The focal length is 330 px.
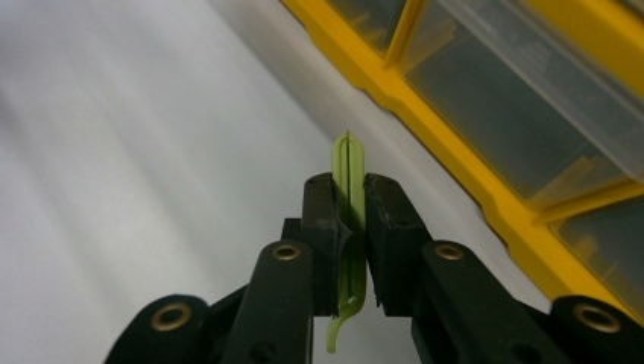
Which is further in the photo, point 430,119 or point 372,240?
point 430,119

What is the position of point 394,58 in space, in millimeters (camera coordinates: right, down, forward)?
(43, -73, 195)

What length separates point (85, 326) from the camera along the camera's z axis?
0.167 m

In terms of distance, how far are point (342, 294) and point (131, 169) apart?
0.548 feet

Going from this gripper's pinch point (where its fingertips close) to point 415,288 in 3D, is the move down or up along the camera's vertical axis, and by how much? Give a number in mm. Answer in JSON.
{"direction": "down", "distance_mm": 18}

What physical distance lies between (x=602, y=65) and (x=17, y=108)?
297 mm

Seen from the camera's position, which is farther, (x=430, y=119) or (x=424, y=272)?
(x=430, y=119)

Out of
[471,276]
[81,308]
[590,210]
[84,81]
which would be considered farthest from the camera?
[84,81]

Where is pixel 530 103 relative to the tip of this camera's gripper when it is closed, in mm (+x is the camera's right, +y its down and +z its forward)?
(82, -40, 29)

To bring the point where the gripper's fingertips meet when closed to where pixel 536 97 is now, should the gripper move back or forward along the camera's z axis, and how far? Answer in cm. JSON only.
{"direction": "forward", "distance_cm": 2.5}

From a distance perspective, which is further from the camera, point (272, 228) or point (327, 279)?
point (272, 228)

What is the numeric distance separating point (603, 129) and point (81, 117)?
265 mm

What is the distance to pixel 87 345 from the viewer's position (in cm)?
16.4

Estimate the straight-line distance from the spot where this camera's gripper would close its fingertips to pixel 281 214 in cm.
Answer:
8.8

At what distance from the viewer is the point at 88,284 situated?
6.84 inches

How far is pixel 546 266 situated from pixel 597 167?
6.3cm

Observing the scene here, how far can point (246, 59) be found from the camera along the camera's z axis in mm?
229

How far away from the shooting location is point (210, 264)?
0.181m

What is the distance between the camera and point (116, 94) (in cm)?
21.3

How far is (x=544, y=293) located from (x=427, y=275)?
0.540 feet

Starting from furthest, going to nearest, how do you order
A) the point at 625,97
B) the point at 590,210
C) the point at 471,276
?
the point at 590,210, the point at 625,97, the point at 471,276

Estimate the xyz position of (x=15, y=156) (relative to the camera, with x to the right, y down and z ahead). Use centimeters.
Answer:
(-18.1, -1.5, 19.5)

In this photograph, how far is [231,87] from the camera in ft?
0.723

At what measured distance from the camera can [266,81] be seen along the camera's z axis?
8.81 inches

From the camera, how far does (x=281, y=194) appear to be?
0.197 metres

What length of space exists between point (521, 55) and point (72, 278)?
23.4cm

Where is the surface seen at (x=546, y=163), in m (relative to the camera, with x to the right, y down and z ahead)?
(0.104, -0.009, 0.152)
